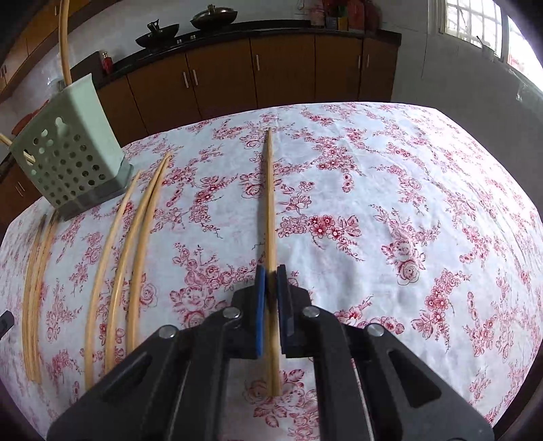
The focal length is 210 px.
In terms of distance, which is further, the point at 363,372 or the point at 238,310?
the point at 238,310

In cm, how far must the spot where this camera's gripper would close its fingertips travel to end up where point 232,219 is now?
5.8

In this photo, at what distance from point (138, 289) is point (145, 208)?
84mm

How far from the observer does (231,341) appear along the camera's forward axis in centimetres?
6.9

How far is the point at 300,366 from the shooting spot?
94 mm

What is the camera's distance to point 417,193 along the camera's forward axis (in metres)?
0.168

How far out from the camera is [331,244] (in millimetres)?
140

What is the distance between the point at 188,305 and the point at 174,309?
11 mm

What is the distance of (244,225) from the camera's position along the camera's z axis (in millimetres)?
157

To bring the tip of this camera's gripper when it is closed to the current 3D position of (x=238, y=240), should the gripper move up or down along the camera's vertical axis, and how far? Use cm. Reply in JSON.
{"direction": "up", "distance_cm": 2.3}

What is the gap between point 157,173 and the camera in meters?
0.202

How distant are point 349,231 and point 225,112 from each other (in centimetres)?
131.0

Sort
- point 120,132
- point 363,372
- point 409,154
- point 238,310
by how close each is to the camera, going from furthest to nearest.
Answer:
point 120,132 > point 409,154 > point 238,310 > point 363,372

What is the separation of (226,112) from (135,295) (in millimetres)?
1327

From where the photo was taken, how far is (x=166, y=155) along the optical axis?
227 millimetres

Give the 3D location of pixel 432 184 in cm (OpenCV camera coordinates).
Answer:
(17.6, -4.0, 17.4)

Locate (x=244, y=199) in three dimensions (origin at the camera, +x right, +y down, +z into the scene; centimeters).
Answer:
(-2.2, -1.8, 17.3)

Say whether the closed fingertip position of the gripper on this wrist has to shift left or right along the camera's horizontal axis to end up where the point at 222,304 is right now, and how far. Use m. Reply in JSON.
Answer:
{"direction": "left", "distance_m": 0.031}

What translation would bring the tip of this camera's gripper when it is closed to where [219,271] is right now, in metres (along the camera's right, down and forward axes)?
(-0.035, -0.003, 0.005)

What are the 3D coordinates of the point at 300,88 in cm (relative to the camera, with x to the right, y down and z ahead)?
(19.9, -88.6, 117.7)

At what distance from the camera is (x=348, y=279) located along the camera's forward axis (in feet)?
0.406

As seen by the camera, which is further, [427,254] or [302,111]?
[302,111]

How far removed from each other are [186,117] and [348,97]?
1.160m

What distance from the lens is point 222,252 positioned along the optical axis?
143 mm

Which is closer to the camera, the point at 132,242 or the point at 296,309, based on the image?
the point at 296,309

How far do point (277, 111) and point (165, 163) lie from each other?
17.8cm

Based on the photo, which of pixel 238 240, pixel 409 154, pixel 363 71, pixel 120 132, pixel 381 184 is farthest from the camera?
pixel 363 71
